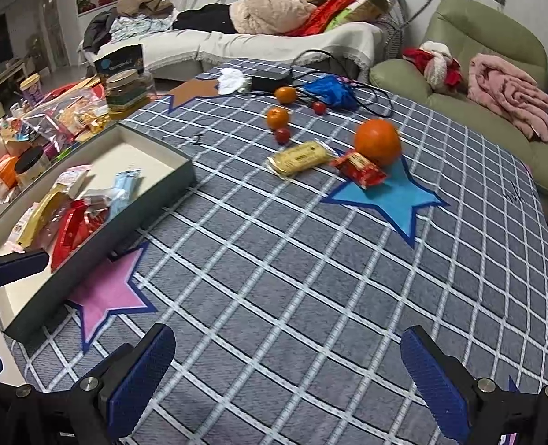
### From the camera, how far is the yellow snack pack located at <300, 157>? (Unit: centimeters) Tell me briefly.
About 33.2 centimetres from the camera.

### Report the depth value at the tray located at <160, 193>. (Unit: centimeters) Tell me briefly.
Roughly 28.0 centimetres from the viewpoint.

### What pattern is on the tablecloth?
It has a grid of light, patterned lines on dark grey, forming diamond-like squares.

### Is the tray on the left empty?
No, it has several packets in it.

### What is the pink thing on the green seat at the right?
It is a bunched-up piece of soft pink fabric, like a blanket.

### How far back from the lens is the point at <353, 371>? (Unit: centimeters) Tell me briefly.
Around 18.3 centimetres.

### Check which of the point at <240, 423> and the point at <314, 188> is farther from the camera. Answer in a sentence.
That would be the point at <314, 188>.

